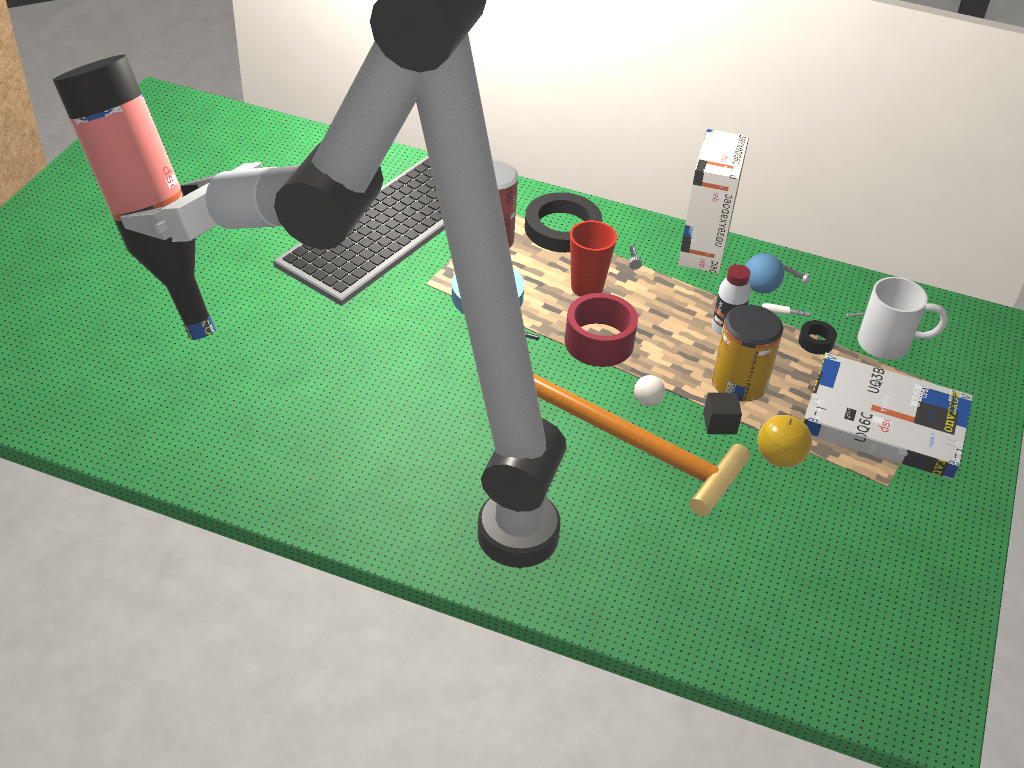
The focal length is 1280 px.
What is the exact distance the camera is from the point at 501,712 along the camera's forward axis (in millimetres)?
2094

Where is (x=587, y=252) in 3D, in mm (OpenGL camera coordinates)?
(102, 178, -1734)

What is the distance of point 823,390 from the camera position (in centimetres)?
165.8

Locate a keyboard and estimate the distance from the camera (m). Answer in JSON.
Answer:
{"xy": [372, 239], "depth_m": 1.847}

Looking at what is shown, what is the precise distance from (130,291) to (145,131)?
0.514 meters

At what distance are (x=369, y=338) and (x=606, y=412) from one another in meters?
0.344

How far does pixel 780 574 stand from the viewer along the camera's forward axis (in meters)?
1.479

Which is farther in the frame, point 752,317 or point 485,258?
point 752,317

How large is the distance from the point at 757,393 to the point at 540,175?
2.811ft

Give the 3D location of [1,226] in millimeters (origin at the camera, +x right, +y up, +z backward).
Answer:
(-737, 227, -1852)

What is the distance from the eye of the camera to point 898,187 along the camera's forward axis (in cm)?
212.1

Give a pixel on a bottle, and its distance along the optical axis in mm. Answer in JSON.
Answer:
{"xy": [731, 294], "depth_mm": 1710}

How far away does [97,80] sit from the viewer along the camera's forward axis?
1.254m

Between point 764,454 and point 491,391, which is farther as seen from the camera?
point 764,454

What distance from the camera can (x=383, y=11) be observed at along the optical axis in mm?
1034

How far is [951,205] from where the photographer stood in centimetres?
210.8

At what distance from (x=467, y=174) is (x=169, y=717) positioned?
4.186 ft

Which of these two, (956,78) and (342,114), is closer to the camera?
(342,114)

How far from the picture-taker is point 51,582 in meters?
2.229
